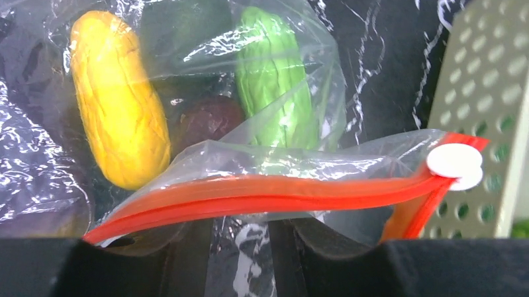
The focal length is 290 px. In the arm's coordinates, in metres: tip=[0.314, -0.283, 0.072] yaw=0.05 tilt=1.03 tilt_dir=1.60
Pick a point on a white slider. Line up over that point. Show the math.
White slider: at (454, 162)
Where the gripper would land: (237, 194)
Offset right in the picture ≈ 0.078 m
Offset up in the picture ≈ 0.008 m
Picture right, in the arm's axes = (cos(yaw), sin(yaw)) = (cos(0.05), sin(0.05)) = (0.999, 0.050)
Picture up, in the arm's axes = (-sin(yaw), cos(yaw)) = (-0.050, 0.999)
Move = offset right · picture right + offset up · picture up = 0.078 · (0.999, 0.050) + 0.008 · (-0.050, 0.999) = (0.078, 0.012) m
New position = tip + move = (0.314, -0.283) + (0.078, 0.012) = (0.392, -0.271) m
Length of the move = √(0.078² + 0.012²) = 0.079 m
Lined up before moving (within 0.02 m)? 0.079 ≥ 0.02, so no
